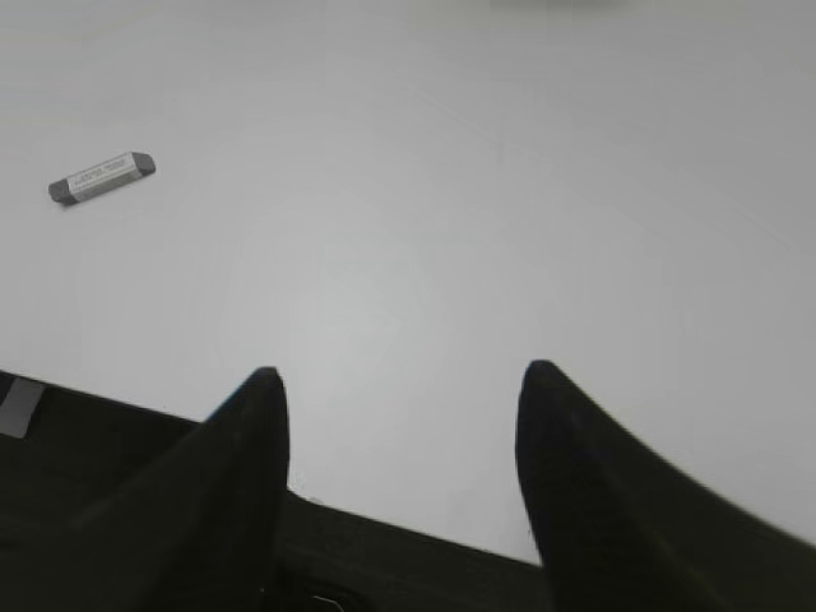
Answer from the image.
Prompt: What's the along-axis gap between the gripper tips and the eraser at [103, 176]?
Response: That'd be 312 millimeters.

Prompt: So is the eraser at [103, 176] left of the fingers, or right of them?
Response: I'd say left.

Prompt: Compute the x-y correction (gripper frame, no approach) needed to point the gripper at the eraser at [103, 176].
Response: It's 192 millimeters to the left and 35 millimeters down in the gripper's frame.

